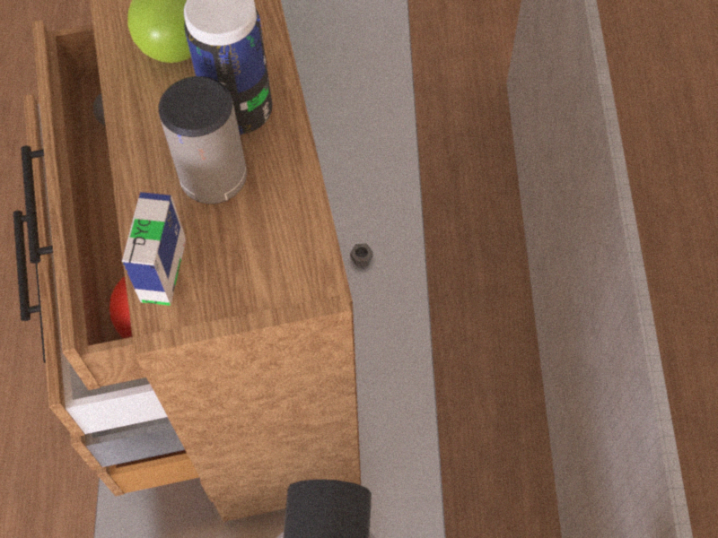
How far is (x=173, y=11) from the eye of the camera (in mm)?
1028

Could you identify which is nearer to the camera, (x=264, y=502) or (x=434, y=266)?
(x=264, y=502)

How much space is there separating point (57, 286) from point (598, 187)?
0.984 m

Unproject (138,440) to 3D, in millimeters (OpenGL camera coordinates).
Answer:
(-257, -201, -1210)

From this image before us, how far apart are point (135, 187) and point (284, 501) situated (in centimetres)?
61.5

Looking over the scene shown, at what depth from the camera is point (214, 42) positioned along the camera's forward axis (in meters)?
0.920

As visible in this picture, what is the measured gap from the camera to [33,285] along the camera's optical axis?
239.5 centimetres

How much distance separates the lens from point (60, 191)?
3.437ft

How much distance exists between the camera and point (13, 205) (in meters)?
2.496

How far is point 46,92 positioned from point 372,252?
68.7 centimetres

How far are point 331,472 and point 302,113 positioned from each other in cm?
54.6

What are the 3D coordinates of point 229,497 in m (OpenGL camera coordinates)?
(-0.174, -0.306, -1.387)

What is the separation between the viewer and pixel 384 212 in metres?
1.721

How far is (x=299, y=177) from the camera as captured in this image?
102.3 centimetres

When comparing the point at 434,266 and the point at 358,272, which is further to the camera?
the point at 434,266

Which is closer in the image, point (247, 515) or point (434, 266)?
point (247, 515)

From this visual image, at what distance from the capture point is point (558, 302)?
80.99 inches
